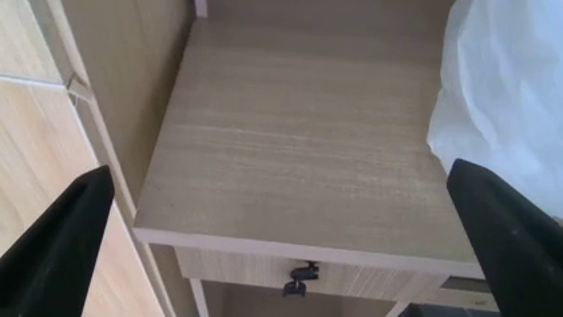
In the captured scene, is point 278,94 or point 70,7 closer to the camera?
point 70,7

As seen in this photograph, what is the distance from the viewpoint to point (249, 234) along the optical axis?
39.4cm

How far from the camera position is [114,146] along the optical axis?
0.428 meters

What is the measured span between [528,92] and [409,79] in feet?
0.526

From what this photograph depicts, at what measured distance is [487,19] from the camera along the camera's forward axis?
0.451 metres

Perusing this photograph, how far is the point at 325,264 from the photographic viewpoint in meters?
0.445

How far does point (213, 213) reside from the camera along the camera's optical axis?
0.406 m

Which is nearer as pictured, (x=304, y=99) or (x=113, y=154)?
(x=113, y=154)

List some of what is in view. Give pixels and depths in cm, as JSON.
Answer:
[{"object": "shopping bag", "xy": [559, 82], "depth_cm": 38.6}]

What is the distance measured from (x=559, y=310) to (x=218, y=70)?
47.4 cm

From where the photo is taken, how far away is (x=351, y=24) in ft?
1.972

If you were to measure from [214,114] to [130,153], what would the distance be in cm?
10.0

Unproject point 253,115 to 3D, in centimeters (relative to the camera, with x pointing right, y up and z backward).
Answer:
(-3.1, 4.5, -48.5)

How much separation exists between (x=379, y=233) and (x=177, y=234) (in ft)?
0.600

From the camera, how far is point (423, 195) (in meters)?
0.439

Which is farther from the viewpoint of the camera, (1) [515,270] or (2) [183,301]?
(2) [183,301]

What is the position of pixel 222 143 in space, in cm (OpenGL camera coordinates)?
(-6.1, 1.4, -45.7)

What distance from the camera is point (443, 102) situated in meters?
0.480
